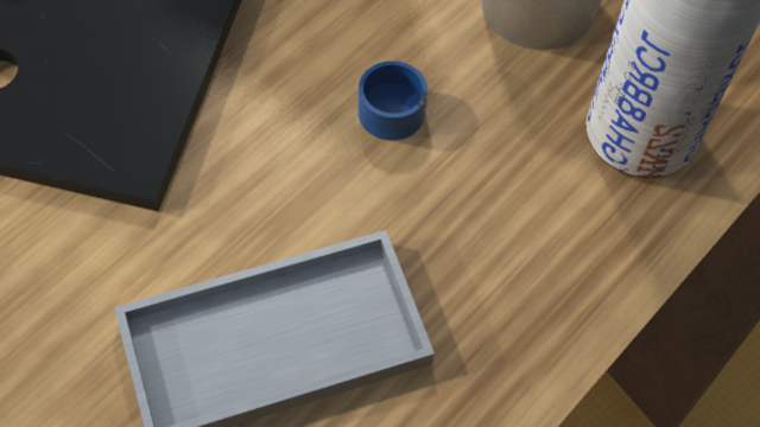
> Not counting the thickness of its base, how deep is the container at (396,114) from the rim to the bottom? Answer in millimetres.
14 mm
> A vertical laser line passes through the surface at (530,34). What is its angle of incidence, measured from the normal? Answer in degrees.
85°
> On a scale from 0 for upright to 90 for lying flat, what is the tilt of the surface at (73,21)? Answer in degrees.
90°
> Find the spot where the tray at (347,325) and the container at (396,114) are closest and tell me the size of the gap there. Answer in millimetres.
55 mm
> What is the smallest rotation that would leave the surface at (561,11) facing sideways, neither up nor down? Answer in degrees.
3°
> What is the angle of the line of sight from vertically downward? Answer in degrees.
30°
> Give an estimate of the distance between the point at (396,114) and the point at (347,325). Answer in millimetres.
102 mm
